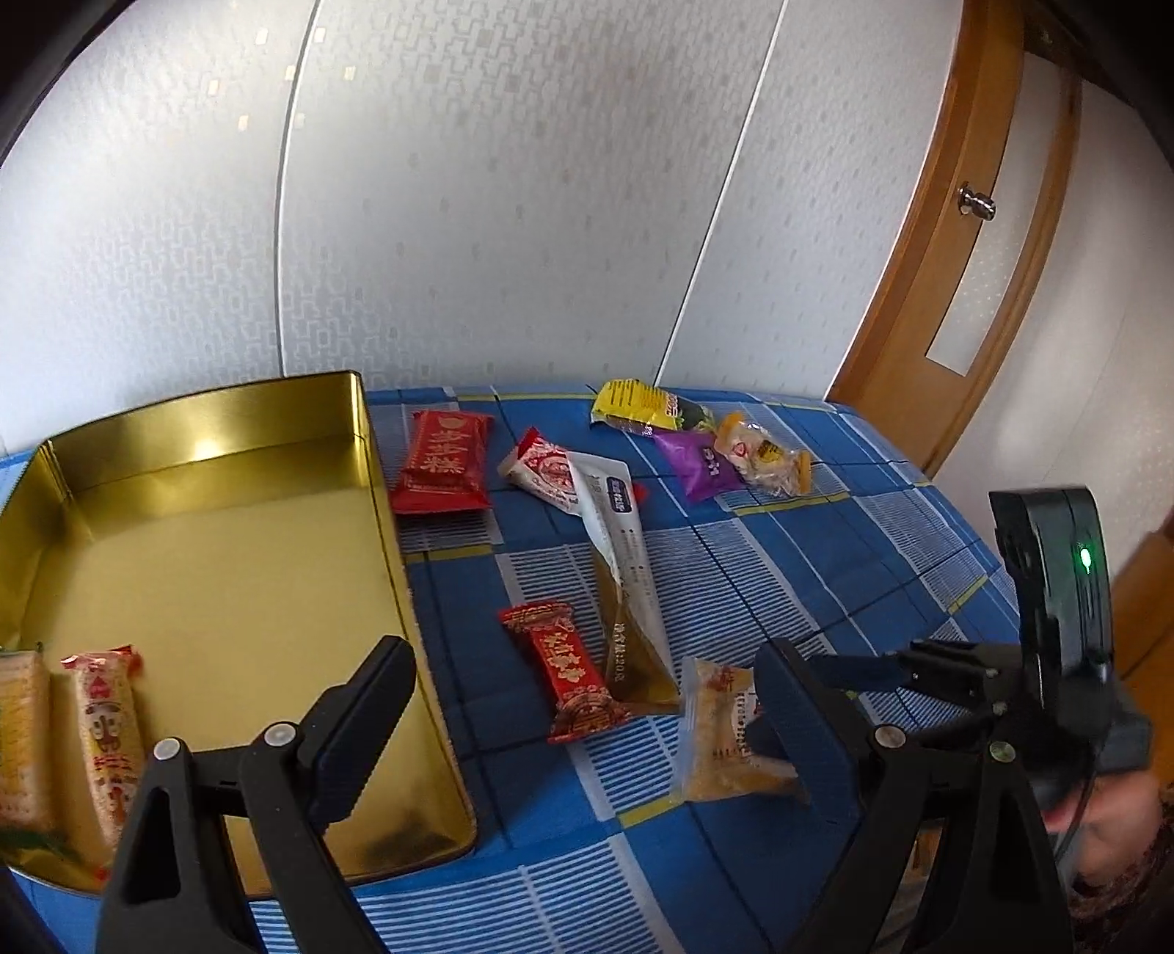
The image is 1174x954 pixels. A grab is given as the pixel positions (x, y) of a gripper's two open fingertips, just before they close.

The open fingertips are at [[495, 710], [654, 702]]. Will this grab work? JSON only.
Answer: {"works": true}

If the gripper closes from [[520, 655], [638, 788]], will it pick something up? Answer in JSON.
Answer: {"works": false, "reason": "slips"}

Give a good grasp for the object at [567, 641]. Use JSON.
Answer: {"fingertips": [[512, 698], [619, 682]]}

